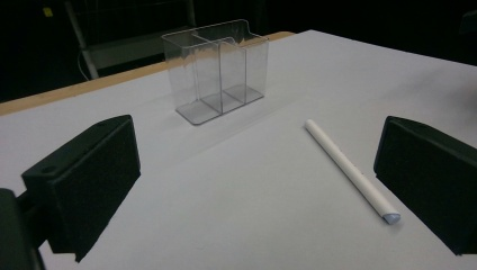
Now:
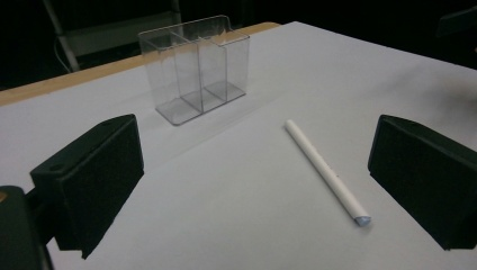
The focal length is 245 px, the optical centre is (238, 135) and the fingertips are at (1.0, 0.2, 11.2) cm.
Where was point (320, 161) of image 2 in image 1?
[343, 159]
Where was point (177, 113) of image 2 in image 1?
[196, 113]
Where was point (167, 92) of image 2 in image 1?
[187, 94]
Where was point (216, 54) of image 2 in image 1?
[236, 57]
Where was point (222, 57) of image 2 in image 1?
[242, 60]
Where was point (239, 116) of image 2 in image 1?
[257, 117]
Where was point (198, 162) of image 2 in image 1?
[218, 160]
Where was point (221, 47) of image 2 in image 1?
[241, 49]
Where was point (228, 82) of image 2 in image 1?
[247, 85]
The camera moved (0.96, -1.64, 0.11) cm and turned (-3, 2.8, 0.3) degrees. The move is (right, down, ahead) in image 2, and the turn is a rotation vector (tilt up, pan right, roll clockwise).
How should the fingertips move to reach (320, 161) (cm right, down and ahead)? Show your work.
Match in image 1: (343, 159)
Lens distortion: small
With the camera's turn undone = (343, 159) rotated by (3, -2.8, -0.3) degrees = (329, 145)
Shift in y = 145 - 161 = -16 px
Pixels from centre = 145 - 135 = 10 px
Depth = (focal length * move down - pixels from centre * move ahead) / shift = (245 * (-1.64) - 10 * 0.11) / (-16) = (-401.8 - 1.1) / (-16) = -402.9 / (-16) = 25.2 cm
Right of the camera = (x - centre x) * depth / focal length = (320 - 238) * 25.2 / 245 = 8.4 cm
Down from the camera = (y - centre y) * depth / focal length = (161 - 135) * 25.2 / 245 = 2.7 cm
Offset = (right, down, depth) - fingertips = (8.4, 2.7, 25.2) - (1.0, 0.2, 11.2) = (7.4, 2.5, 14.0) cm
Would closing now pinch that exact spot? no
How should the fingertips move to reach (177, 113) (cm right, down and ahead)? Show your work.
Match in image 1: (196, 113)
Lens distortion: small
With the camera's turn undone = (196, 113) rotated by (3, -2.8, -0.3) degrees = (183, 100)
Shift in y = 100 - 113 = -13 px
Pixels from centre = 100 - 135 = -35 px
Depth = (focal length * move down - pixels from centre * move ahead) / shift = (245 * (-1.64) - (-35) * 0.11) / (-13) = (-401.8 - (-3.85)) / (-13) = -397.95 / (-13) = 30.6 cm
Right of the camera = (x - centre x) * depth / focal length = (177 - 238) * 30.6 / 245 = -7.6 cm
Down from the camera = (y - centre y) * depth / focal length = (113 - 135) * 30.6 / 245 = -2.7 cm
Offset = (right, down, depth) - fingertips = (-7.6, -2.7, 30.6) - (1.0, 0.2, 11.2) = (-8.6, -2.9, 19.4) cm
Would closing now pinch that exact spot? no
